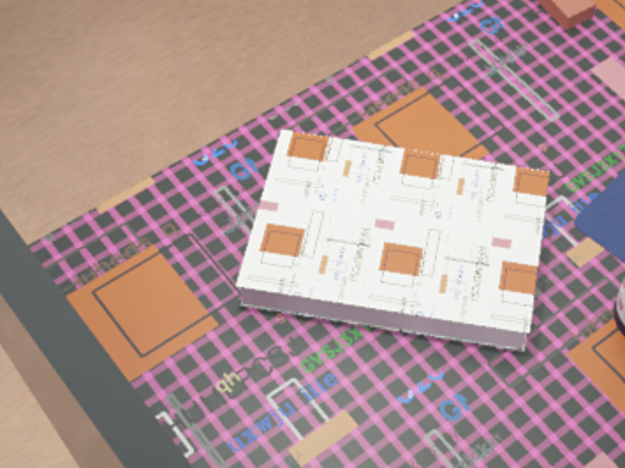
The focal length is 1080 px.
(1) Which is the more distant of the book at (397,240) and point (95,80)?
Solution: point (95,80)
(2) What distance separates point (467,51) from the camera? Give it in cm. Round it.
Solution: roughly 108 centimetres
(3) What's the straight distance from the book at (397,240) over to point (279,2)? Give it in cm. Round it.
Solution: roughly 119 centimetres
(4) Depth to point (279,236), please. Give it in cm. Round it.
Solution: roughly 93 centimetres
